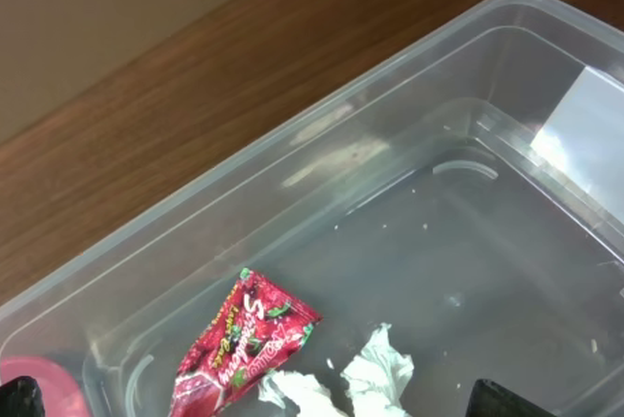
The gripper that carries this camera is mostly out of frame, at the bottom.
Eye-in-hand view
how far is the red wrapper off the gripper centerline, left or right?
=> 0.1 inches right
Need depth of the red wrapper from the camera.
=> 9.9 inches
